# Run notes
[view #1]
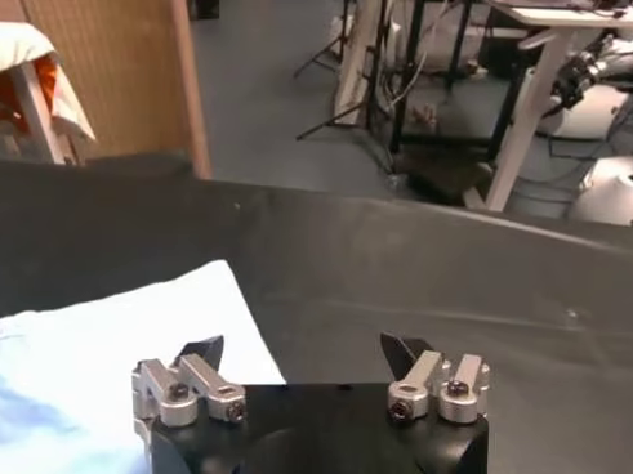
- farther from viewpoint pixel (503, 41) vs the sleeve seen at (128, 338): Pixel (503, 41)
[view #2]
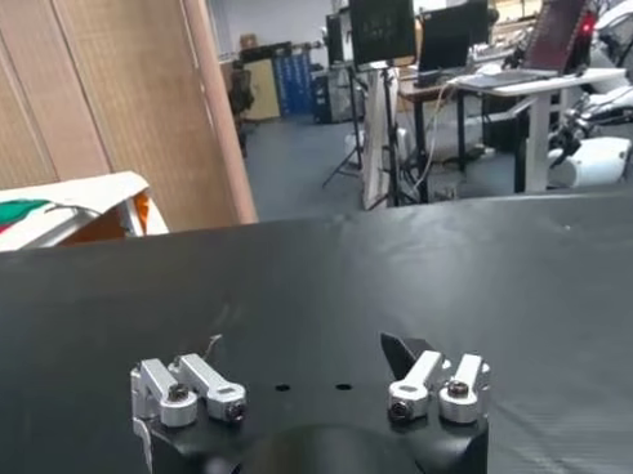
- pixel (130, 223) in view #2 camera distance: 126.9 cm
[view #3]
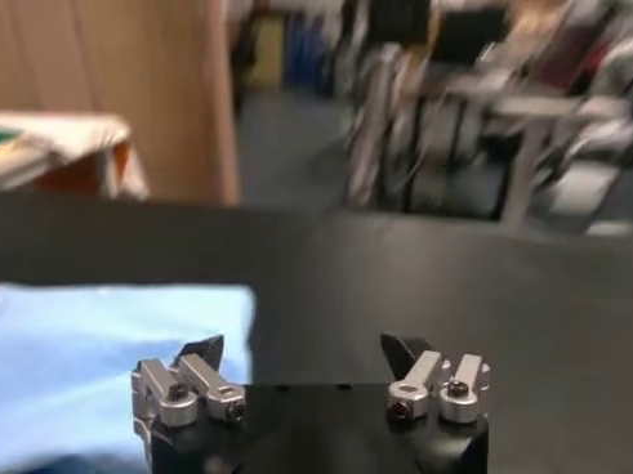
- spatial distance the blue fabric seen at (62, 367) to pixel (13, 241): 29.4 cm
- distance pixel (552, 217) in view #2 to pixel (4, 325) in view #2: 66.9 cm
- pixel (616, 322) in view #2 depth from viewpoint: 34.0 cm
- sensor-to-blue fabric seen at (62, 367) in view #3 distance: 31.4 cm
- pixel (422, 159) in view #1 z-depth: 219.2 cm
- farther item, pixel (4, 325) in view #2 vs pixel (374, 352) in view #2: Pixel (4, 325) in view #2
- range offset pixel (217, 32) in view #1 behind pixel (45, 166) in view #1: 354.8 cm
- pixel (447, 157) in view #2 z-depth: 357.8 cm
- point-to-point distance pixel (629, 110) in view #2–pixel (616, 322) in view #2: 121.0 cm
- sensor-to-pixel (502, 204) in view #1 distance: 161.1 cm
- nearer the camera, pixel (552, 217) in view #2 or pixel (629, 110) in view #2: Pixel (552, 217) in view #2
